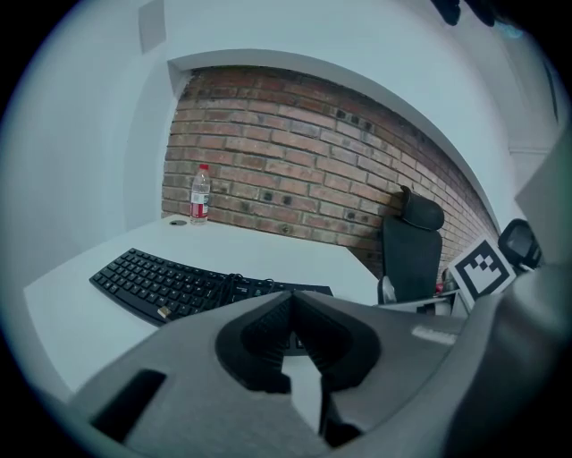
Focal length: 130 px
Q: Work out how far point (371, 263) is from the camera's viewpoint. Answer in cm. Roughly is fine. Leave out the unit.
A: 64
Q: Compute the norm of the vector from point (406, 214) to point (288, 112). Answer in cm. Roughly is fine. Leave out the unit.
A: 62
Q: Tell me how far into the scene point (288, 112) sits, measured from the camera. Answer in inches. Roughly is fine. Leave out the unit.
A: 17
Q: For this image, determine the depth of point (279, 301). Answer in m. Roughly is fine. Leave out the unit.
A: 0.09
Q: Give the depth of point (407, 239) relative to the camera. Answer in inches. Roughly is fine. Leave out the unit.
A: 17
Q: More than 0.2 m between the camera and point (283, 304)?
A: No
